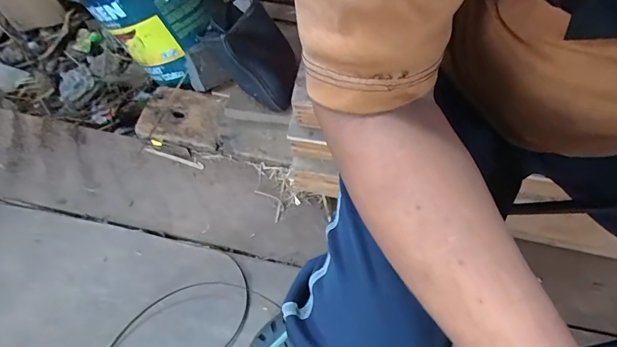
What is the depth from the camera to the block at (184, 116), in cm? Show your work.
Edges: (139, 117), (220, 134)
Physical size parallel to the image plane ≈ 18.9 cm
Size in the image = √((220 - 139)² + (134 - 117)²) = 83 px
Focal length ≈ 400 px
Depth = focal length · physical size / size in the image = 400 · 18.9 / 83 = 91.1 cm
